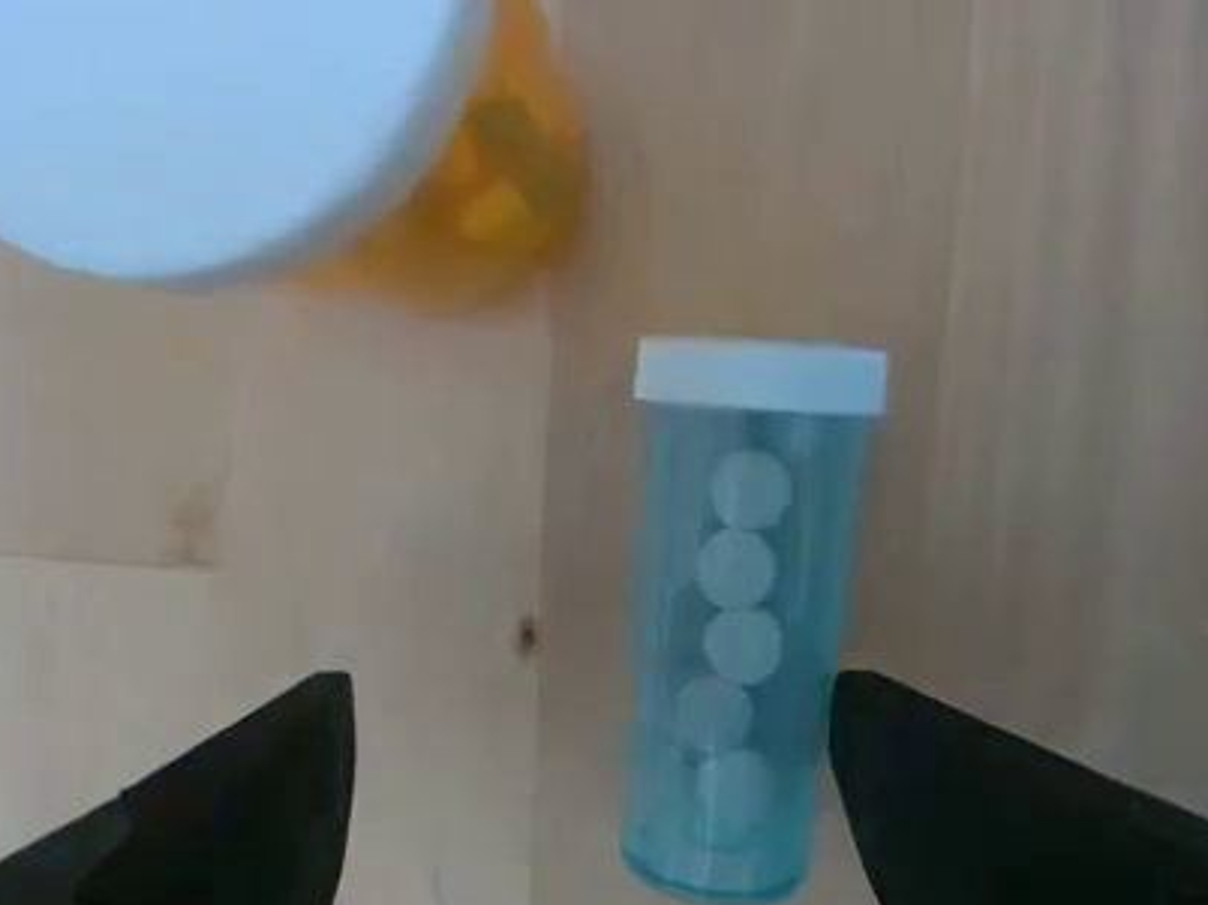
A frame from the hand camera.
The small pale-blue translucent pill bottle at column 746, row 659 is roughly 0.02 meters across.
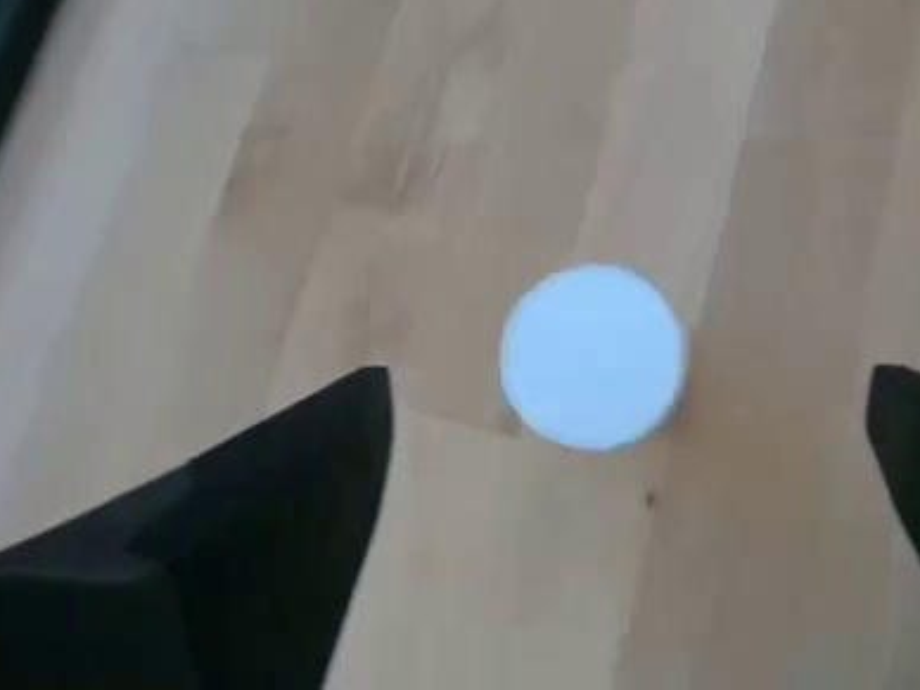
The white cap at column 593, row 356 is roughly 0.04 meters across.
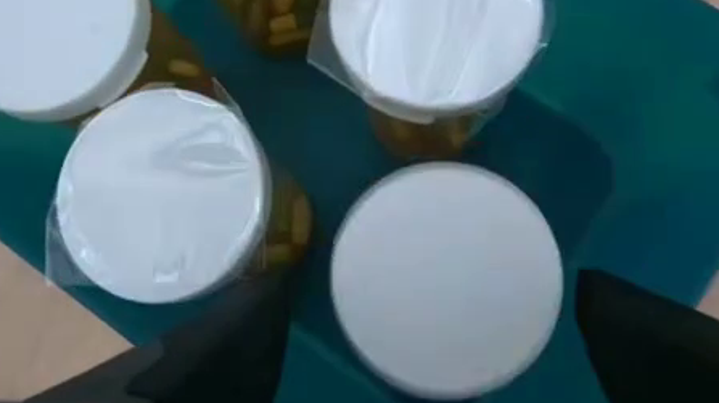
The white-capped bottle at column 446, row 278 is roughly 0.04 meters across.
